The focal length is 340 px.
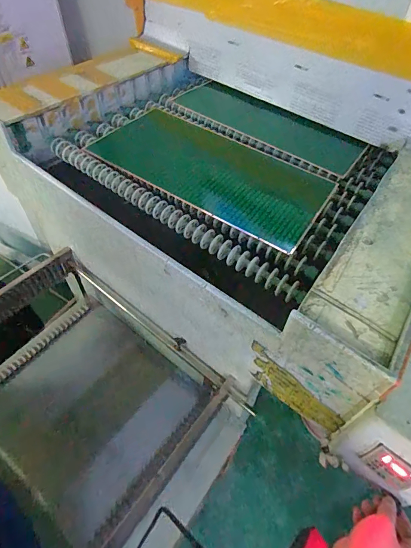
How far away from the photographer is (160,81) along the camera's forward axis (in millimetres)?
933

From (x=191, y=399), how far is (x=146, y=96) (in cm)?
82.7

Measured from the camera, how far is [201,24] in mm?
843

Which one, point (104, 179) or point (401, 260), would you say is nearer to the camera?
point (401, 260)

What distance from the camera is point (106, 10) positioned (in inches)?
37.76

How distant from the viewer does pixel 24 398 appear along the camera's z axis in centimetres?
94.0

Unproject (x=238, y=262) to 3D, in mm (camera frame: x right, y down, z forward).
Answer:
(60, -25, 586)

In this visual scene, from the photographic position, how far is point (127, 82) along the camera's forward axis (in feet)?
2.769

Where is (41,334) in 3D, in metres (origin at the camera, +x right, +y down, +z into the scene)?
(-0.448, 0.155, 1.023)

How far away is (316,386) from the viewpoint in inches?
20.64

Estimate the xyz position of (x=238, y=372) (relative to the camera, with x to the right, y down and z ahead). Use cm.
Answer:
(6.9, 18.5, 71.1)

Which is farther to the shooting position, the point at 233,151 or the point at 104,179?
the point at 233,151

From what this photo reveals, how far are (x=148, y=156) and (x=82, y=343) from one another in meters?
0.550

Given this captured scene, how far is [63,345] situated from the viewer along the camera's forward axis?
100.8cm

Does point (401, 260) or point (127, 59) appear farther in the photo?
point (127, 59)

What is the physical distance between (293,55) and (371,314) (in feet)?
2.185

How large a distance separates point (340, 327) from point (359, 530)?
25.2 centimetres

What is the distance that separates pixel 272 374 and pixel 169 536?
1.489 ft

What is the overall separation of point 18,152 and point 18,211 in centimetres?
93.2

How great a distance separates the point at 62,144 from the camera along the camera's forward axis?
75.8cm

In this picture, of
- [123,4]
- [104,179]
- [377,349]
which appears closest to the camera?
[377,349]

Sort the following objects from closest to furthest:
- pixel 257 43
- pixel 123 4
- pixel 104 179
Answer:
pixel 104 179
pixel 257 43
pixel 123 4

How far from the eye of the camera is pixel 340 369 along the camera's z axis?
0.451 metres
